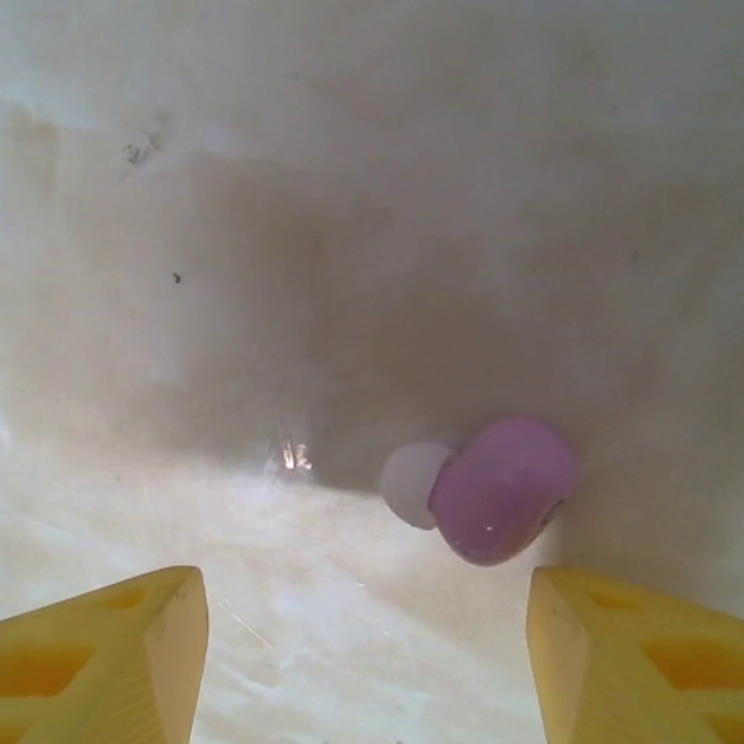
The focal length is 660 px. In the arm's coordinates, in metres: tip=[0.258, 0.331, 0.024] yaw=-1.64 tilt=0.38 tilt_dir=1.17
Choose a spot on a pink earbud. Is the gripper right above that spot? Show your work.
Pink earbud: pixel (497, 487)
Where the gripper would land: (400, 539)
Gap right in the picture ≈ 0.016 m
Gap up in the picture ≈ 0.017 m
Picture right, in the arm's axes = (cos(yaw), sin(yaw)) = (cos(-1.64), sin(-1.64)) = (-0.069, -0.998)
Picture up, in the arm's axes = (-sin(yaw), cos(yaw)) = (0.998, -0.069)
Move = gap right · picture right + gap up · picture up = 0.016 · (-0.069, -0.998) + 0.017 · (0.998, -0.069) = (0.016, -0.017) m
Target = tip + move = (0.258, 0.331) + (0.016, -0.017) = (0.274, 0.314) m
Distance to move = √(0.016² + (-0.017)²) = 0.023 m
Lined up (within 0.02 m)? 0.023 ≥ 0.02, so no
